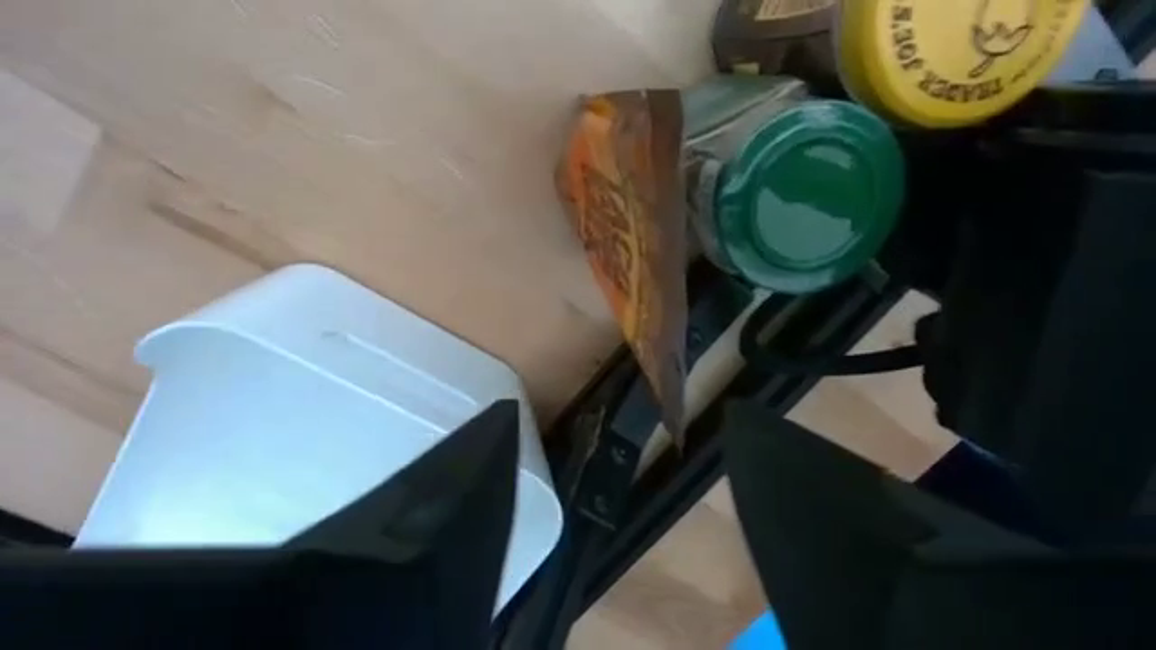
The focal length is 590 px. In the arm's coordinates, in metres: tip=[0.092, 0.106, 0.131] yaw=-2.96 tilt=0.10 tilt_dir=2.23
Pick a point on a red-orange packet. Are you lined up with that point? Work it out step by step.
Red-orange packet: at (627, 226)
Going straight down, the gripper lands at: (597, 271)
Gap right in the image ≈ 0.006 m
Gap up in the image ≈ 0.021 m
Image right, in the arm's axes = (cos(yaw), sin(yaw)) = (cos(-2.96), sin(-2.96)) = (-0.984, -0.181)
Image up, in the arm's axes = (-sin(yaw), cos(yaw)) = (0.181, -0.984)
Move = gap right · image right + gap up · image up = 0.006 · (-0.984, -0.181) + 0.021 · (0.181, -0.984) = (-0.002, -0.022) m
New position = tip + move = (0.092, 0.106) + (-0.002, -0.022) = (0.090, 0.084) m
Distance to move = √((-0.002)² + (-0.022)²) = 0.022 m
Lined up (within 0.02 m)? 0.022 ≥ 0.02, so no
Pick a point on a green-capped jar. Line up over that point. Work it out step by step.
Green-capped jar: at (804, 190)
Going straight down, the gripper lands at: (597, 271)
Gap right in the image ≈ 0.042 m
Gap up in the image ≈ 0.035 m
Image right, in the arm's axes = (cos(yaw), sin(yaw)) = (cos(-2.96), sin(-2.96)) = (-0.984, -0.181)
Image up, in the arm's axes = (-sin(yaw), cos(yaw)) = (0.181, -0.984)
Move = gap right · image right + gap up · image up = 0.042 · (-0.984, -0.181) + 0.035 · (0.181, -0.984) = (-0.035, -0.042) m
New position = tip + move = (0.092, 0.106) + (-0.035, -0.042) = (0.057, 0.064) m
Distance to move = √((-0.035)² + (-0.042)²) = 0.055 m
Lined up before moving (within 0.02 m)? 0.055 ≥ 0.02, so no
